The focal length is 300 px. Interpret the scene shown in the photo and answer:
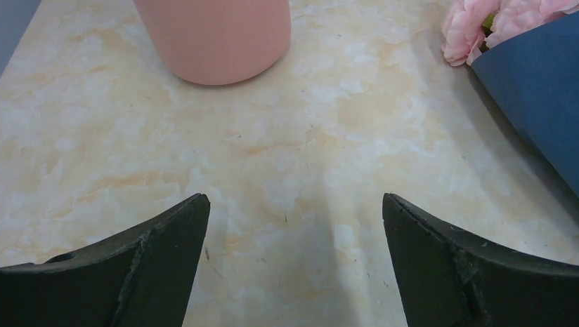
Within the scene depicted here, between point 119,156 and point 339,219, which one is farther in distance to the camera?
point 119,156

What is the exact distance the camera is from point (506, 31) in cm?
19.4

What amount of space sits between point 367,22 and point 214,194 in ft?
0.726

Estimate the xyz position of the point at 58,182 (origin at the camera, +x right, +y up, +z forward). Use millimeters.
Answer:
(-175, -14, 231)

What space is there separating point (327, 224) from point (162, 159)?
0.135 metres

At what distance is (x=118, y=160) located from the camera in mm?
237

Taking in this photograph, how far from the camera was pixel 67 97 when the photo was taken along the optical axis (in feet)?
0.897

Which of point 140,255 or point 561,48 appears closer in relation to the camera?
point 140,255

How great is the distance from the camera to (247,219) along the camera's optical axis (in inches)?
8.11

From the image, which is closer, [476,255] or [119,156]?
[476,255]

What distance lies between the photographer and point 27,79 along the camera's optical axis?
288 mm

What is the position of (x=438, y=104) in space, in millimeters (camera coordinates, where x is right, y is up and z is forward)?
(121, 47, 242)

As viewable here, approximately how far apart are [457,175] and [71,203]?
0.278 meters

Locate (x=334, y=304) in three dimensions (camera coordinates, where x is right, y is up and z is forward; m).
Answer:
(0.027, -0.083, 0.177)

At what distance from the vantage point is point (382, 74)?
26.2 centimetres

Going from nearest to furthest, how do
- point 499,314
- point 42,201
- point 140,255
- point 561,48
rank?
point 499,314, point 140,255, point 561,48, point 42,201

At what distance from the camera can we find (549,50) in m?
0.167

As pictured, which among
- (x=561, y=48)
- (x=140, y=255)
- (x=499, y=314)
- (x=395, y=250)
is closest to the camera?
(x=499, y=314)

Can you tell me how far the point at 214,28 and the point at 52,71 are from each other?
19.2cm

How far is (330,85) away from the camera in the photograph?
25.9cm

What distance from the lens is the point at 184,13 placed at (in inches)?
8.04

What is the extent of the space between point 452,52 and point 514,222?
0.149m

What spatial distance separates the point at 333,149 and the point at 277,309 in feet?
0.381
